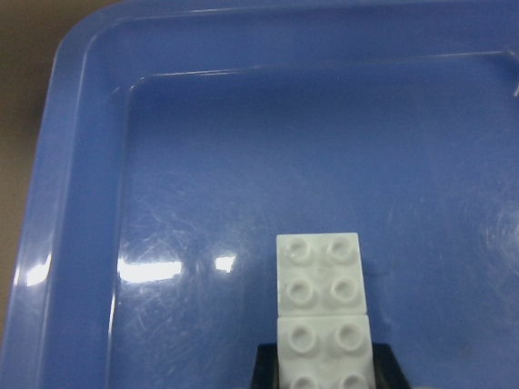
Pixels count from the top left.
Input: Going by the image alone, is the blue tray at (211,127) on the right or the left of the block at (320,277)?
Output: Left
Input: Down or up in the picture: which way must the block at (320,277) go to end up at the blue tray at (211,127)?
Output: Up
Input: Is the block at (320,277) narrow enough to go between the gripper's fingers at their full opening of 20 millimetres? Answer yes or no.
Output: No
